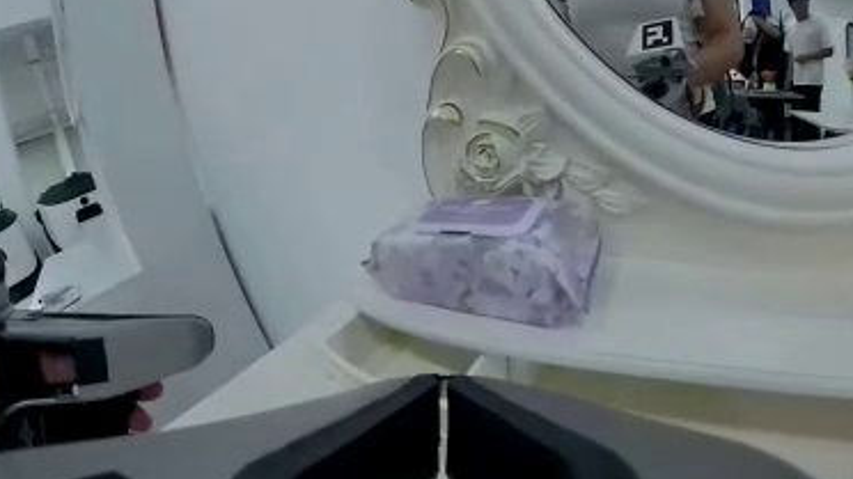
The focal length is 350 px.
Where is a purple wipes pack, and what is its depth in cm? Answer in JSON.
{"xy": [484, 260], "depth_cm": 22.4}
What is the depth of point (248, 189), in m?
0.708
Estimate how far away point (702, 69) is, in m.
0.208
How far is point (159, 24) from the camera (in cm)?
70.2
